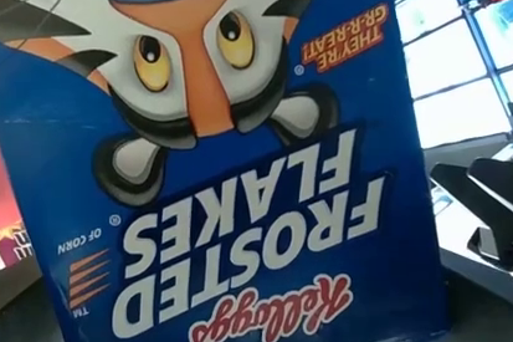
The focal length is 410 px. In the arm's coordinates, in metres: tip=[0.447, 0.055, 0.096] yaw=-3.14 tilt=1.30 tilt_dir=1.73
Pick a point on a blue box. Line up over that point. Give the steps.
Blue box: at (191, 78)
Where the gripper would land: above the image
Offset right in the image ≈ 0.007 m
Offset up in the image ≈ 0.039 m (measured parallel to the ground, though from here the point appears below the landing spot)
Image right, in the arm's axes = (cos(yaw), sin(yaw)) = (cos(-3.14), sin(-3.14)) = (-1.000, -0.002)
Image up, in the arm's axes = (-sin(yaw), cos(yaw)) = (0.002, -1.000)
Move = offset right × image right + offset up × image up = 0.007 × (-1.000, -0.002) + 0.039 × (0.002, -1.000) = (-0.007, -0.039) m
New position = tip + move = (0.447, 0.055) + (-0.007, -0.039) = (0.440, 0.016) m
Length of the move = √((-0.007)² + (-0.039)²) = 0.040 m
Lined up before moving (within 0.02 m)? 0.040 ≥ 0.02, so no
